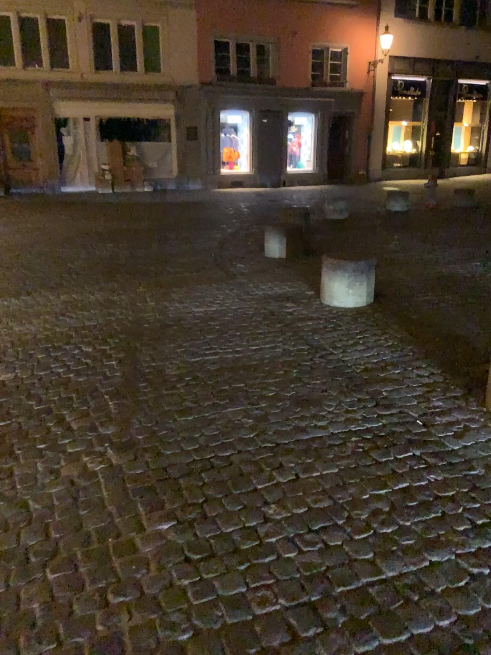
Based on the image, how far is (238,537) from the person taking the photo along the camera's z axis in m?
1.98

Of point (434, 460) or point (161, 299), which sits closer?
point (434, 460)

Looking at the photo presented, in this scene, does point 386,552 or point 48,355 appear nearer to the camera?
point 386,552

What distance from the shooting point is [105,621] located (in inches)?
64.4

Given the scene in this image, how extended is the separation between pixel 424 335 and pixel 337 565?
2535 millimetres

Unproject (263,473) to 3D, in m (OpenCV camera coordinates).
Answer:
(0.08, 0.67, 2.38)

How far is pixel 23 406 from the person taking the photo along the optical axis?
2.99m

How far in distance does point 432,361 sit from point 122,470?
2199 millimetres

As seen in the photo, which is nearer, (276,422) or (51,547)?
(51,547)

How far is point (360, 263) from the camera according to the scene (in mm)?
4938

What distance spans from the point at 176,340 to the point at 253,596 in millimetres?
2400

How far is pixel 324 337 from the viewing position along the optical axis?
405 centimetres

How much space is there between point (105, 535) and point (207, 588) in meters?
0.47

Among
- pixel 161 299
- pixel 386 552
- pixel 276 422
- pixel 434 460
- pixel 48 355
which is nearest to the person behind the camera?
pixel 386 552

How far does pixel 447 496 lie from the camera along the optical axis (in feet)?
7.35

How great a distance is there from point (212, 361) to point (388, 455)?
4.67 ft

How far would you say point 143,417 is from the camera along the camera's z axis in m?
2.85

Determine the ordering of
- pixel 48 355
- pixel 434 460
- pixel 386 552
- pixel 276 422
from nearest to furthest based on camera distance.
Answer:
pixel 386 552
pixel 434 460
pixel 276 422
pixel 48 355

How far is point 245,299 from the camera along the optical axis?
499 centimetres

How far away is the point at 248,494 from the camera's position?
2.24 meters

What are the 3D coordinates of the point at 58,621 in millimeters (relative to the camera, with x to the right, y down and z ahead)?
(-560, 909, 1642)

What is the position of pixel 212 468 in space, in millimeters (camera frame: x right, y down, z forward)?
(-143, 655, 2410)

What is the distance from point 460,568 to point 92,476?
1491 millimetres
